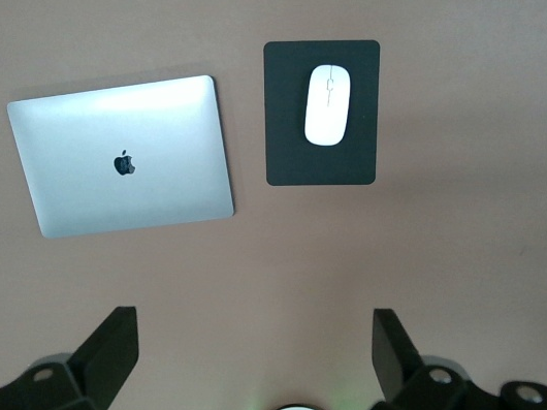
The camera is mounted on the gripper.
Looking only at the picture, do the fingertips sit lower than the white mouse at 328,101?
yes

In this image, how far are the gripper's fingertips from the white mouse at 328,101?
435 mm

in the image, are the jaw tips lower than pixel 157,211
yes

